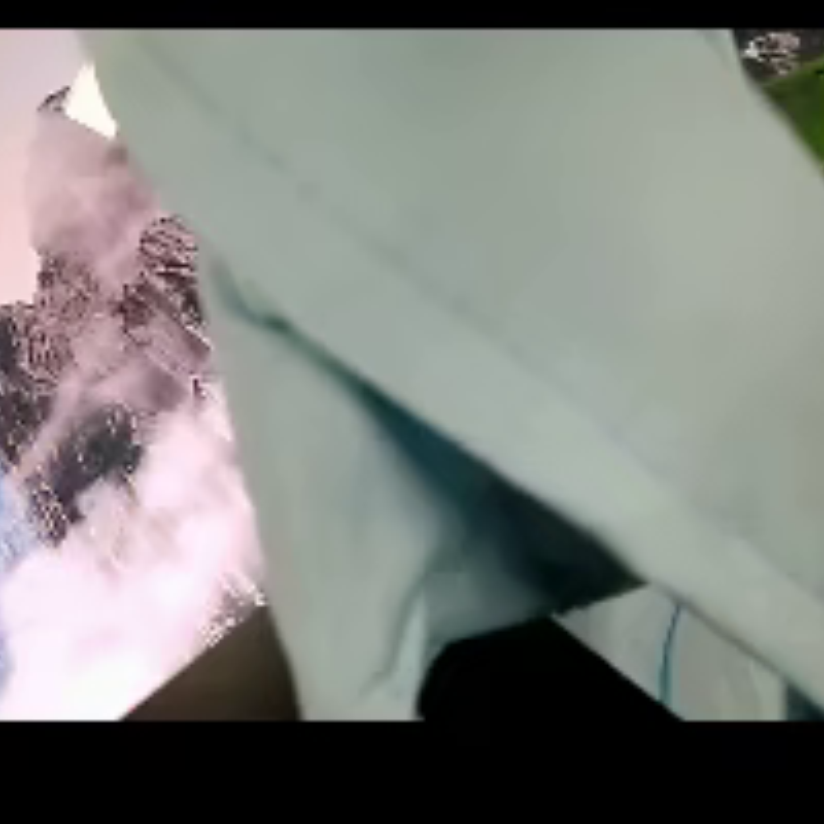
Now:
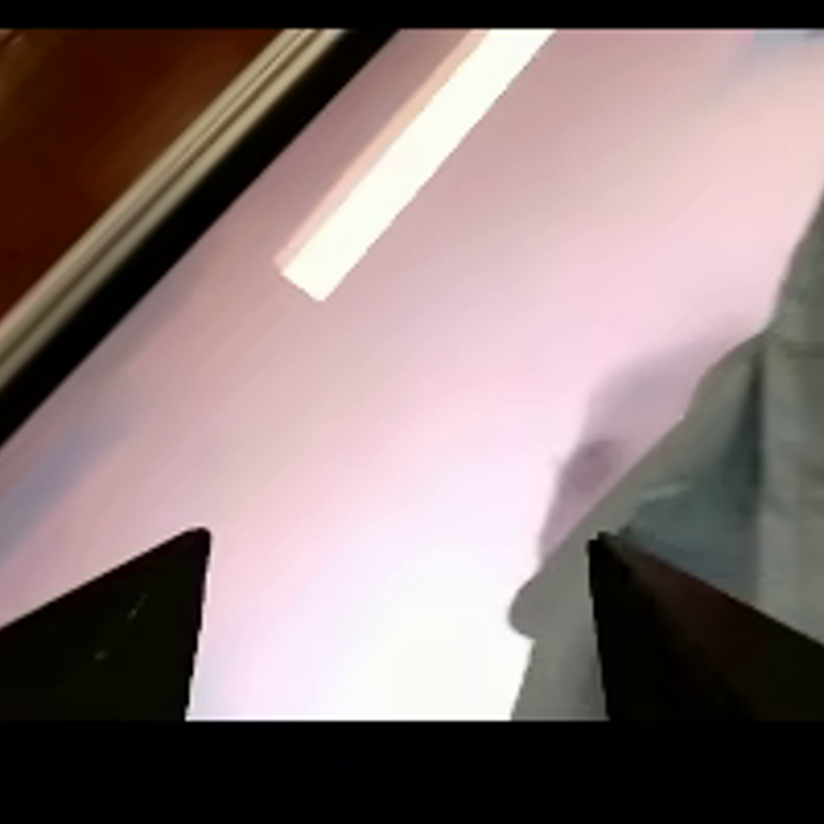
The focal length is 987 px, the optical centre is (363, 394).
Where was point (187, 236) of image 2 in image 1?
out of view
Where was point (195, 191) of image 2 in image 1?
out of view
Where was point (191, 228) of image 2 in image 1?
out of view
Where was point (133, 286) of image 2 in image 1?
out of view
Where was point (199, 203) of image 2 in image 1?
out of view
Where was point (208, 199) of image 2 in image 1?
out of view
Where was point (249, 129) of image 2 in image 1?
out of view
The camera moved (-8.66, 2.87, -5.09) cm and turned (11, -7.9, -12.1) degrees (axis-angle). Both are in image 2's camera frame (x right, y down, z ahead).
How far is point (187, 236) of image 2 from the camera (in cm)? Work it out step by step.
In image 1: out of view, so can't triangulate
Estimated depth ~ 85.0 cm
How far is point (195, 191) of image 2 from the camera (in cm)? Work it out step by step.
In image 1: out of view, so can't triangulate
Estimated depth ~ 84.6 cm
